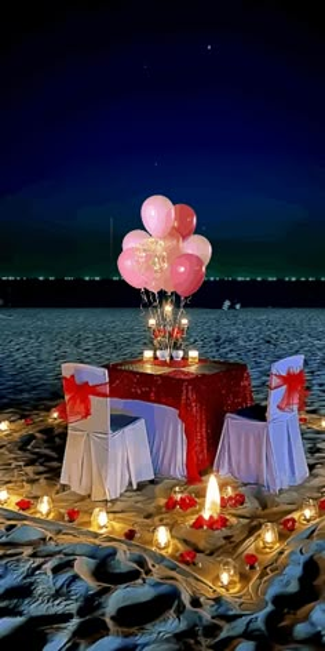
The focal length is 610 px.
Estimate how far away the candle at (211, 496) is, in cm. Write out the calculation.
Edges: (213, 474), (207, 519)
Actual size: about 26.3 cm
Size in pixels = sqrt((213 - 207)^2 + (519 - 474)^2) = 45 px
Distance from the camera = focal length * actual size / size in pixels = 610 * 26.3 / 45 = 356.5 cm
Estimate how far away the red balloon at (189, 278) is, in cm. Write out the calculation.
Edges: (187, 253), (187, 297)
Actual size: about 33.3 cm
Size in pixels = 297 - 253 = 44 px
Distance from the camera = focal length * actual size / size in pixels = 610 * 33.3 / 44 = 461.7 cm
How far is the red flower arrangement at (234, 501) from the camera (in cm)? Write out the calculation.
Edges: (220, 504), (245, 497)
Actual size: about 15.8 cm
Size in pixels = sqrt((245 - 220)^2 + (504 - 497)^2) = 26 px
Distance from the camera = focal length * actual size / size in pixels = 610 * 15.8 / 26 = 370.7 cm
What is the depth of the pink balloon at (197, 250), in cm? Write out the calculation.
Edges: (183, 241), (211, 257)
Actual size: about 27.0 cm
Size in pixels = sqrt((211 - 183)^2 + (257 - 241)^2) = 32 px
Distance from the camera = focal length * actual size / size in pixels = 610 * 27.0 / 32 = 514.7 cm
